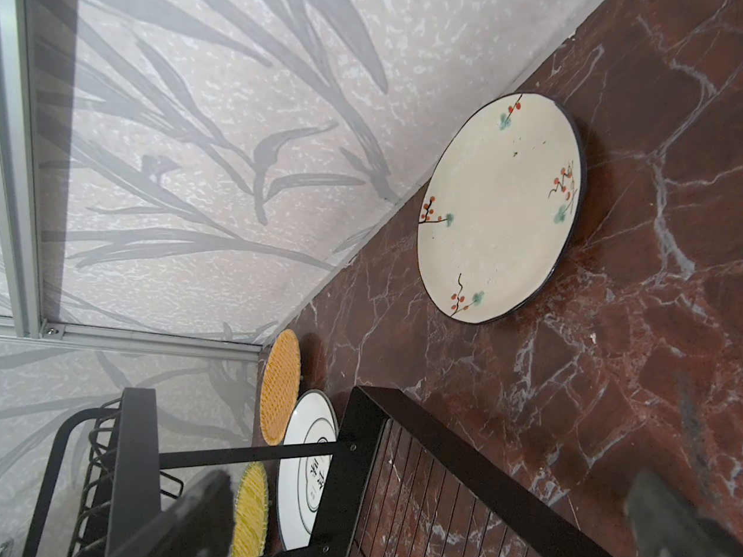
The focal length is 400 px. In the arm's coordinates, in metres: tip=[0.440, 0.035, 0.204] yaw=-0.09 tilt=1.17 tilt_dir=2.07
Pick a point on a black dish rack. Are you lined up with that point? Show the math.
Black dish rack: pixel (431, 534)
Where the gripper would land if lowered straight down: (732, 467)
Error right in the picture ≈ -0.248 m
Error up in the picture ≈ -0.060 m
Picture right, in the arm's axes = (cos(yaw), sin(yaw)) = (cos(-0.09), sin(-0.09)) = (0.996, -0.090)
Picture up, in the arm's axes = (-sin(yaw), cos(yaw)) = (0.090, 0.996)
Move = error right * picture right + error up * picture up = -0.248 * (0.996, -0.090) + (-0.060) * (0.090, 0.996) = (-0.252, -0.037) m
Target = tip + move = (0.440, 0.035) + (-0.252, -0.037) = (0.188, -0.002) m
Length of the move = sqrt((-0.252)^2 + (-0.037)^2) = 0.255 m
Lined up (within 0.02 m)? 0.255 >= 0.02, so no
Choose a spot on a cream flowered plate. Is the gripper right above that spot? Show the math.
Cream flowered plate: pixel (498, 212)
Where the gripper would land if lowered straight down: (732, 467)
Error right in the picture ≈ -0.132 m
Error up in the picture ≈ 0.193 m
Picture right, in the arm's axes = (cos(yaw), sin(yaw)) = (cos(-0.09), sin(-0.09)) = (0.996, -0.090)
Picture up, in the arm's axes = (-sin(yaw), cos(yaw)) = (0.090, 0.996)
Move = error right * picture right + error up * picture up = -0.132 * (0.996, -0.090) + 0.193 * (0.090, 0.996) = (-0.114, 0.204) m
Target = tip + move = (0.440, 0.035) + (-0.114, 0.204) = (0.326, 0.239) m
Length of the move = sqrt((-0.114)^2 + 0.204^2) = 0.234 m
Lined up (within 0.02 m)? 0.234 >= 0.02, so no
